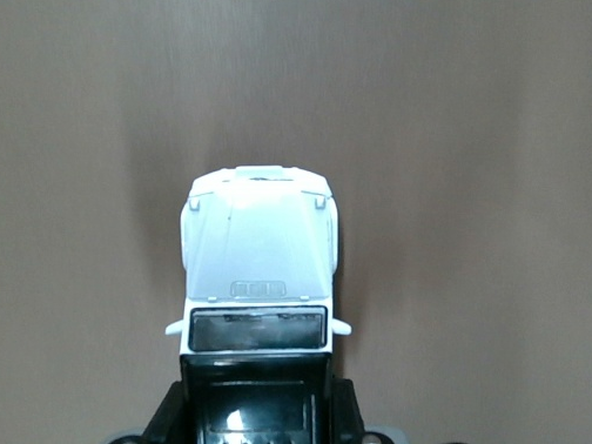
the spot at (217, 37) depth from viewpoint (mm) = 158
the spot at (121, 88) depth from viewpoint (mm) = 160
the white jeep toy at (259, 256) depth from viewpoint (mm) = 137
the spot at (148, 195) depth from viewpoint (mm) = 166
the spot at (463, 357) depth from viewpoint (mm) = 177
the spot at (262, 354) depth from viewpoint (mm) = 127
